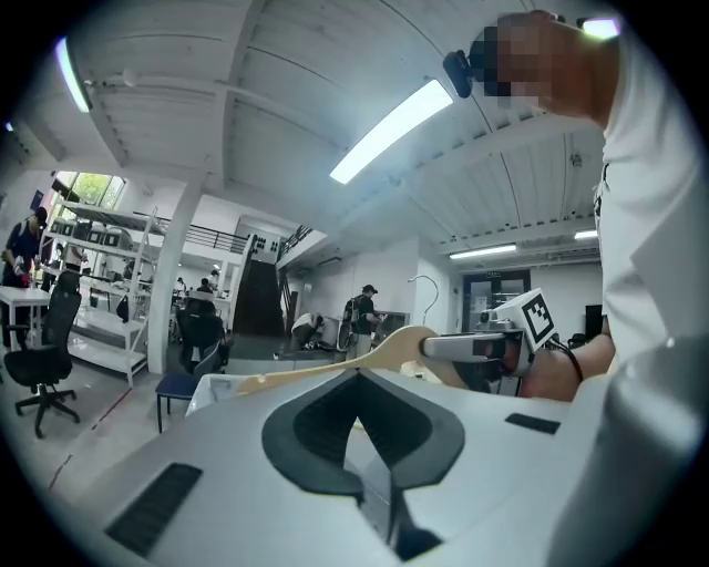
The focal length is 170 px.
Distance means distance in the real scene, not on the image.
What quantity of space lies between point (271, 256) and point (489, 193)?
9.724 metres

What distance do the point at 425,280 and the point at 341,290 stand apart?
91.95 inches

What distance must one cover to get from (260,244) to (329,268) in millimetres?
5854

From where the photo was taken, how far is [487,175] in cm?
141.0

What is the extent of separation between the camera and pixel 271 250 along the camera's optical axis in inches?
355.55

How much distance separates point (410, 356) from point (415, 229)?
3.097m

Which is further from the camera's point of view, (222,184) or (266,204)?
(266,204)

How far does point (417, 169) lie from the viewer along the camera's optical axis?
1595mm

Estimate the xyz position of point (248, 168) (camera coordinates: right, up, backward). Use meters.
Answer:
(-1.419, 1.565, -1.781)

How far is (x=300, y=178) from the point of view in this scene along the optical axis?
2003 millimetres

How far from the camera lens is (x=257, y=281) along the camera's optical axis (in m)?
5.669

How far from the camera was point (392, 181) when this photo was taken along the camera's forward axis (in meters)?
1.472

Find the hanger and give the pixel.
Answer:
(331, 363)

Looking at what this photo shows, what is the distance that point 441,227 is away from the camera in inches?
105.18

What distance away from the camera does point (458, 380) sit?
0.641 feet

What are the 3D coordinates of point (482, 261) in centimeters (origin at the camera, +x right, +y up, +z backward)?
(290.9, 49.6, -320.3)

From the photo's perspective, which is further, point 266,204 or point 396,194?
point 266,204
